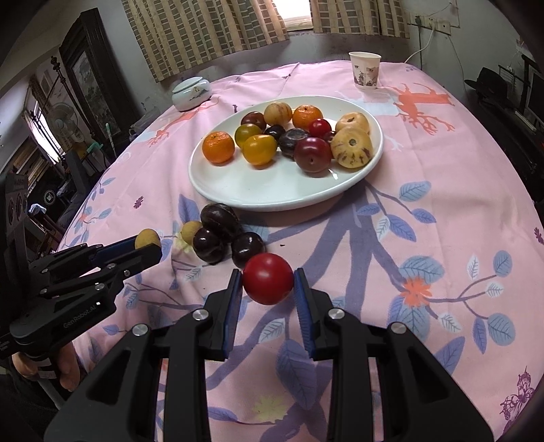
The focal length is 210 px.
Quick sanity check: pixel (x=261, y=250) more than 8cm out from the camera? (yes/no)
Yes

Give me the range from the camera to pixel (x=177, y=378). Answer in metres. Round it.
0.04m

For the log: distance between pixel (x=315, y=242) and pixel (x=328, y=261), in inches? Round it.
1in

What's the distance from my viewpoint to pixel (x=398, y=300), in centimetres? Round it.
13cm

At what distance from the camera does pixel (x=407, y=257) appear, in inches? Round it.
6in

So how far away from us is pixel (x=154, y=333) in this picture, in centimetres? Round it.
7cm

